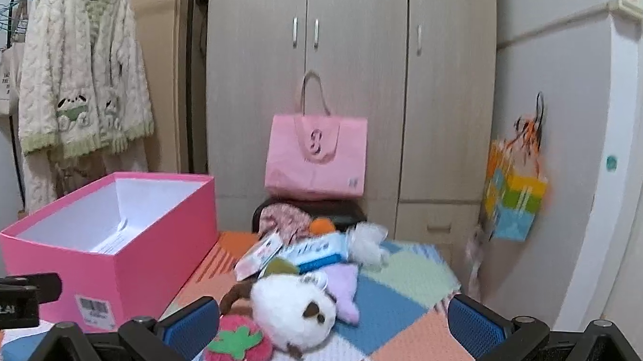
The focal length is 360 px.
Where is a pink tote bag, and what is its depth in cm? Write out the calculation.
Position in the image: (318, 155)
Edges: (270, 132), (366, 140)
Size in pixels = sqrt((366 - 270)^2 + (140 - 132)^2) = 96 px
True size: about 31.4 cm
Depth = focal length * true size / size in pixels = 360 * 31.4 / 96 = 117.8 cm
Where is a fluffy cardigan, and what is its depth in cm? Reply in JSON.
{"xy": [84, 97], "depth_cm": 88.3}
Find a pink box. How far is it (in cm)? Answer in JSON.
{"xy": [119, 276], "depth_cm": 28.8}
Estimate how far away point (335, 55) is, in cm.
112.4
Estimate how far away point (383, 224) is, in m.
1.346
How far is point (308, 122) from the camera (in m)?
1.139
